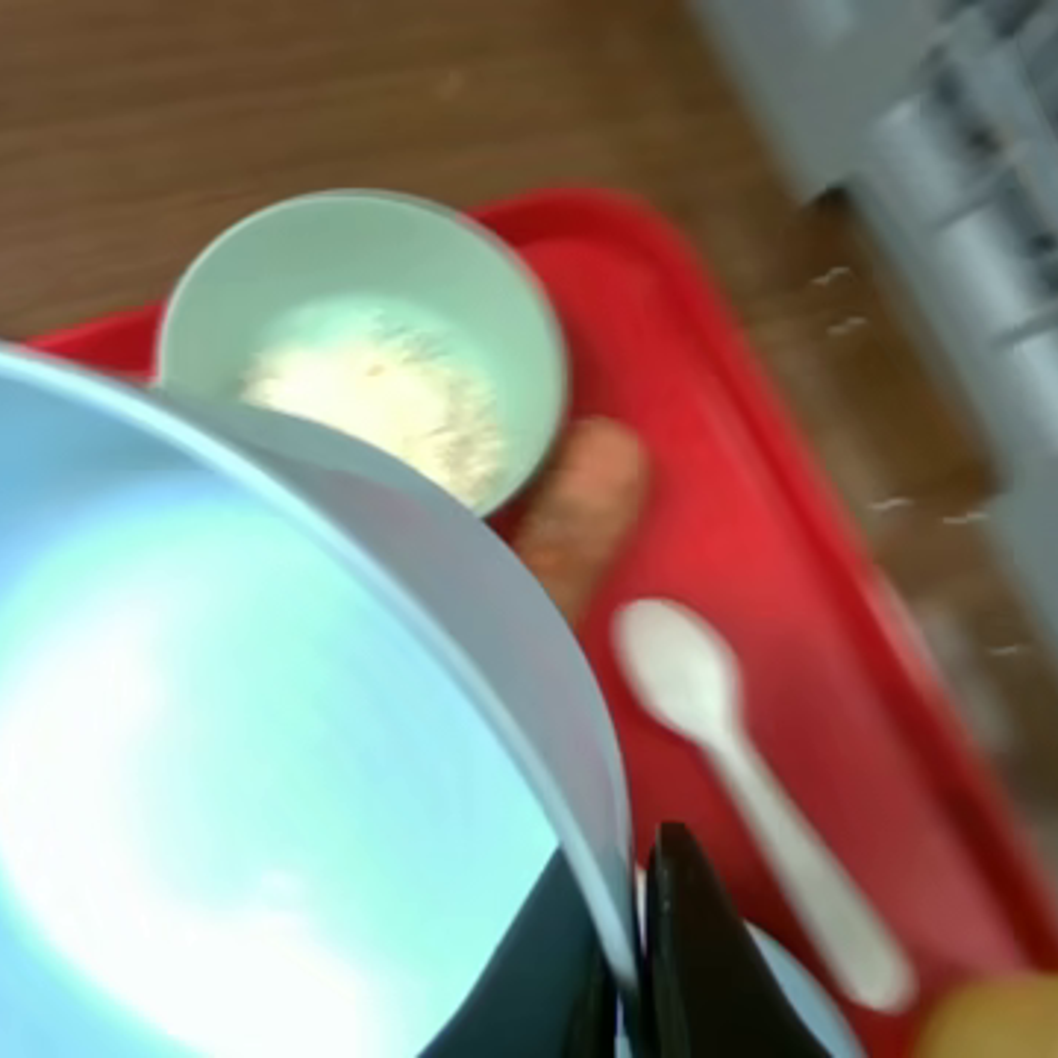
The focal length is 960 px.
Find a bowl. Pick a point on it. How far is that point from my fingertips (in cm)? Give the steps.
Where the fingertips would meet: pixel (629, 870), depth ≈ 9.5 cm
Bowl: pixel (348, 263), depth ≈ 32.1 cm
Forward = object depth - fingertip depth = 32.1 - 9.5 = 22.6 cm
Right of the fingertips ≈ -9.7 cm
Down from the fingertips ≈ -12.5 cm
Straight-line distance = √(forward² + right² + down²) = √(22.6² + (-9.7)² + (-12.5)²) = 27.6 cm
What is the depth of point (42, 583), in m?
0.126
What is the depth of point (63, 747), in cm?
13.1
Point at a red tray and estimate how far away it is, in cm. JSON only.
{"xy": [745, 548], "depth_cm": 35.9}
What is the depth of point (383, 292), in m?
0.330
